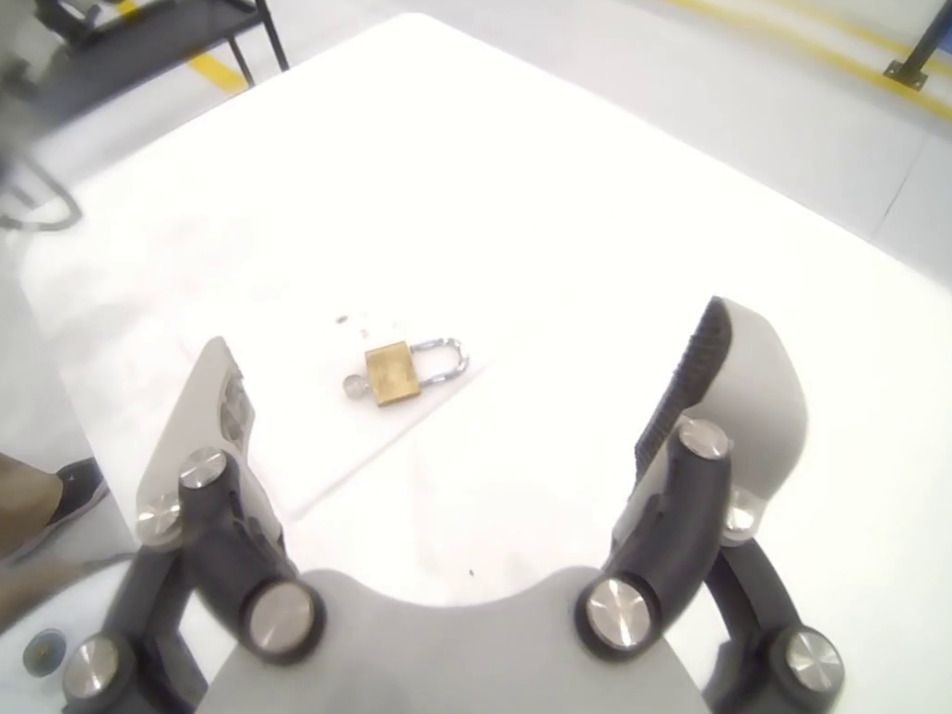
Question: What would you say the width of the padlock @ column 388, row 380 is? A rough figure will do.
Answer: 44 mm

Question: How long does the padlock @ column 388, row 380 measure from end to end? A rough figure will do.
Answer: 97 mm

